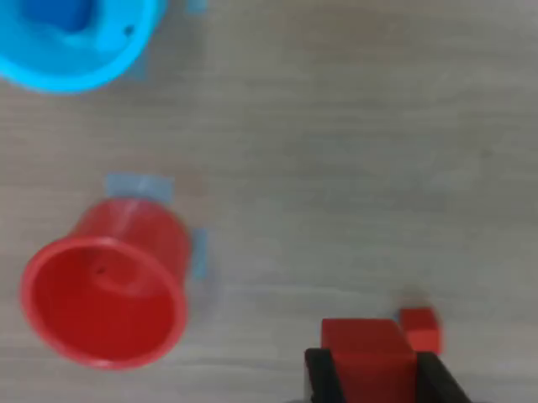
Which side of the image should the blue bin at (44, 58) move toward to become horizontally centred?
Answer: right
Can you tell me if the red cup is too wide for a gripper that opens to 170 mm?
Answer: no
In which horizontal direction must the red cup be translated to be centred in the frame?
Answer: right
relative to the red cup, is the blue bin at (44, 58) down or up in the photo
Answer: up
